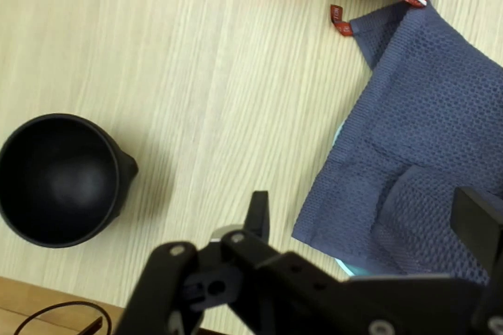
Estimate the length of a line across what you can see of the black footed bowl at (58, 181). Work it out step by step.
Actual size ≈ 12.4 cm
Edge pixels: (11, 229), (106, 132)
Apparent size = √((106 − 11)² + (229 − 132)²) = 136 px
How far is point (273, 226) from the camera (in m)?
0.354
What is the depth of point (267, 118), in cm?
35.8
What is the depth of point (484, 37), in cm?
34.4
